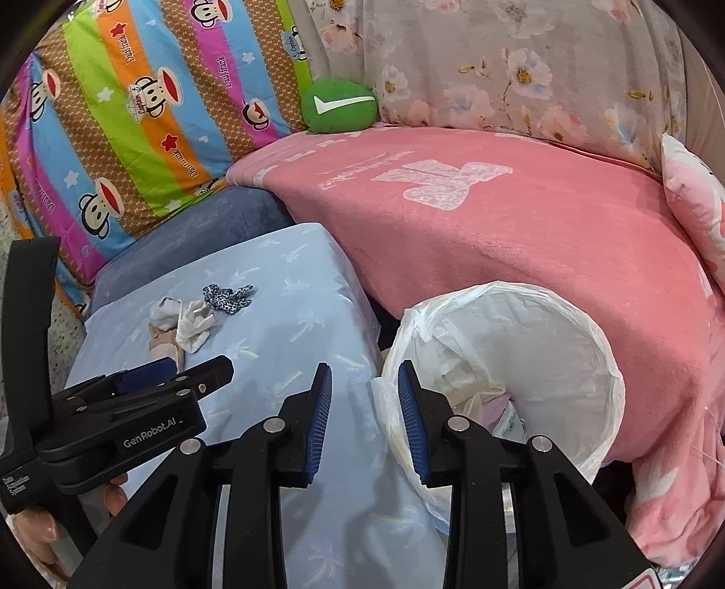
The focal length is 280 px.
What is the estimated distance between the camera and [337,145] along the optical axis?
83.7cm

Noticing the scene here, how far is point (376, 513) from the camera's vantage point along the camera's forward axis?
0.172 m

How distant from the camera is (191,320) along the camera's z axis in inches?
12.62

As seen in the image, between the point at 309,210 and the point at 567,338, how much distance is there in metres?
0.594

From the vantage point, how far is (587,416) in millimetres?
215

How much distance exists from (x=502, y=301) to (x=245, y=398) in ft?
1.020

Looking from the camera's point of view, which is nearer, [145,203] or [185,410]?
[185,410]

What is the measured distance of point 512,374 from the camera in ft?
1.187

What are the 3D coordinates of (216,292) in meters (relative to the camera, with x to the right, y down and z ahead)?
(-0.232, -0.020, 0.398)

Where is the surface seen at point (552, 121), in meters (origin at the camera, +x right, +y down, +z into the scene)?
(0.581, -0.570, 0.581)

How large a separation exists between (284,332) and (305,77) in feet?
4.229

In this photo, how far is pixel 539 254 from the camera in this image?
0.296 m

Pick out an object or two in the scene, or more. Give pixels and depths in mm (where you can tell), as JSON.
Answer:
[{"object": "striped monkey-print quilt", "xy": [136, 127]}, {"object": "white plastic liner", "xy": [521, 326], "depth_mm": 314}, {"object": "pink blanket", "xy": [521, 227], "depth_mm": 343}, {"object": "green round cushion", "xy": [340, 107], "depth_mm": 1016}]

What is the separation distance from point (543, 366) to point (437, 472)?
33.1 centimetres

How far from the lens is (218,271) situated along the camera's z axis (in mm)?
473

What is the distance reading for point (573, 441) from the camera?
0.226 metres

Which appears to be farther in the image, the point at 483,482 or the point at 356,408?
the point at 356,408

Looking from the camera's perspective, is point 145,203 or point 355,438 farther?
point 145,203
